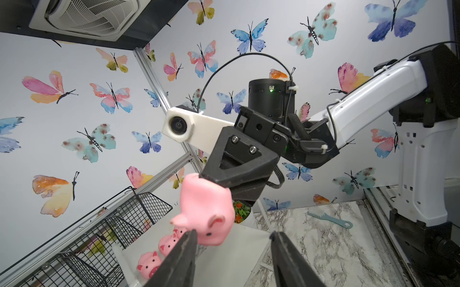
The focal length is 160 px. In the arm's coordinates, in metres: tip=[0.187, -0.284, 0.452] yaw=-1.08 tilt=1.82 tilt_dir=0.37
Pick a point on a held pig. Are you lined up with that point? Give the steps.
Held pig: at (206, 214)
Going straight down, the gripper lands at: (232, 237)
Offset right in the image ≈ -0.007 m
Offset up in the image ≈ -0.001 m
Image right, in the arm's axes = (cos(yaw), sin(yaw)) = (cos(-1.08), sin(-1.08)) = (0.471, -0.882)
Image up, in the arm's axes = (-sin(yaw), cos(yaw)) = (0.882, 0.471)
Move = offset right × image right + offset up × image up = -0.007 × (0.471, -0.882) + (-0.001) × (0.882, 0.471) = (-0.004, 0.006) m
Target = tip + move = (0.187, -0.284) + (-0.004, 0.006) = (0.183, -0.278) m
Length of the move = √((-0.004)² + 0.006²) = 0.007 m
Lined up (within 0.02 m)? 0.007 < 0.02, so yes
